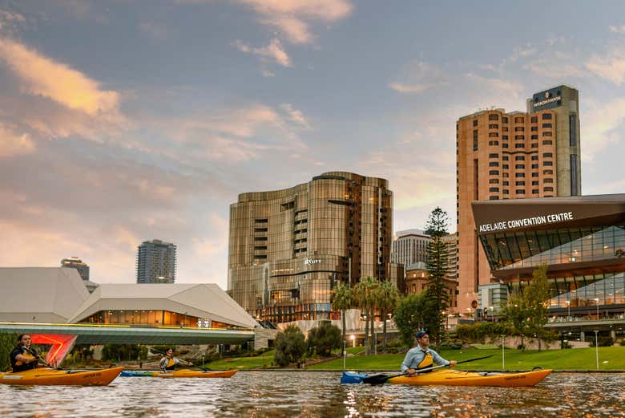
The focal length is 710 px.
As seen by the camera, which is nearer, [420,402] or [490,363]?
[420,402]

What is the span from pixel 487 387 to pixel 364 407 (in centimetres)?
907

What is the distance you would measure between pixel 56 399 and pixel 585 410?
16.0m

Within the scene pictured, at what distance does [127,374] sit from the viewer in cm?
5434

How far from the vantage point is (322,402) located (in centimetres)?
2297

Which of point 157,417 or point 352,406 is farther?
point 352,406

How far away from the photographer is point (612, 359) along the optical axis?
217 ft

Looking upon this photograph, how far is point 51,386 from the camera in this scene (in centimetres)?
3058

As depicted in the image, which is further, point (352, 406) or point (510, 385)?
point (510, 385)

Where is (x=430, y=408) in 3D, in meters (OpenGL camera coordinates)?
(3.22, -5.44, -19.45)

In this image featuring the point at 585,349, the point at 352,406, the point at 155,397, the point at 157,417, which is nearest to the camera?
the point at 157,417

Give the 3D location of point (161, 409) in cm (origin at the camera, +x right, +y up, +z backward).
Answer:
(-412, -546, -1944)

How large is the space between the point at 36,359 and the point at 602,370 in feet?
149

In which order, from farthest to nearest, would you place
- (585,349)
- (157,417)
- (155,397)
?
(585,349) → (155,397) → (157,417)

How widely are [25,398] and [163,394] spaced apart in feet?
19.4

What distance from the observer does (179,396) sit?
2595 centimetres

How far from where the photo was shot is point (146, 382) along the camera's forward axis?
42.5 m

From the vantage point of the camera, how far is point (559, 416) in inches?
679

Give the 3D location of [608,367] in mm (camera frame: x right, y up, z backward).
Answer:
(25318, -13567, -60969)

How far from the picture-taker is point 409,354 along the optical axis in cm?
2723

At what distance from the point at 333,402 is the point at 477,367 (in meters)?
52.7

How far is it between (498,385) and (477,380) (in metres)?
1.38

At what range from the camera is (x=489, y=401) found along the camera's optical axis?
71.2 ft
